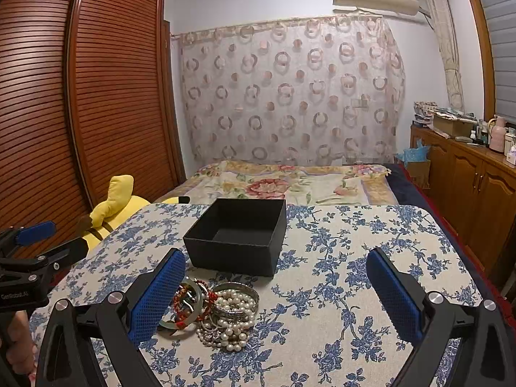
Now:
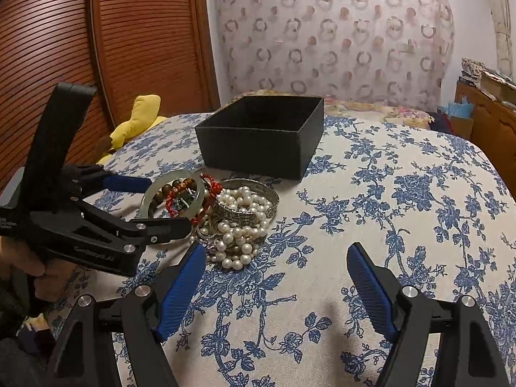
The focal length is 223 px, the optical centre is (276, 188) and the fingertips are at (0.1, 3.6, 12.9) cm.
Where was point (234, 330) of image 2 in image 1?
out of view
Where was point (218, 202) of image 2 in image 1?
[216, 306]
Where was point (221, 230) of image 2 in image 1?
[222, 325]
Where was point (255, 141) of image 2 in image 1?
[234, 252]
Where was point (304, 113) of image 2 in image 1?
[270, 216]
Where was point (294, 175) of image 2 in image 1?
[268, 273]
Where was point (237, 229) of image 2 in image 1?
[234, 325]
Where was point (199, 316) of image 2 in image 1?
[218, 384]
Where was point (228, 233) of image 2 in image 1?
[228, 328]
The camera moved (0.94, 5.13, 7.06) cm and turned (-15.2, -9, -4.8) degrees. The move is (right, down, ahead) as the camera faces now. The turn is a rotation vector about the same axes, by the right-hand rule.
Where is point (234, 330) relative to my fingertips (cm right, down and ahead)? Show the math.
Same point in image 1: out of view, so can't triangulate
Depth ≈ 12.0 cm
Right of the camera ≈ -2.7 cm
Down from the camera ≈ 9.1 cm
Offset = (right, down, depth) - fingertips = (-2.7, 9.1, 12.0) - (0.1, 3.6, 12.9) = (-2.8, 5.5, -0.9) cm
Would the fingertips close on that exact spot? no
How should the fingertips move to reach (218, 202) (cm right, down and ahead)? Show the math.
Same point in image 1: (216, 306)
Lens distortion: too large to triangulate
Depth ≈ 17.6 cm
Right of the camera = (x - centre x) * depth / focal length = (218 - 276) * 17.6 / 223 = -4.6 cm
Down from the camera = (y - centre y) * depth / focal length = (202 - 188) * 17.6 / 223 = 1.1 cm
Offset = (right, down, depth) - fingertips = (-4.6, 1.1, 17.6) - (0.1, 3.6, 12.9) = (-4.7, -2.5, 4.7) cm
Would the fingertips close on that exact spot? no
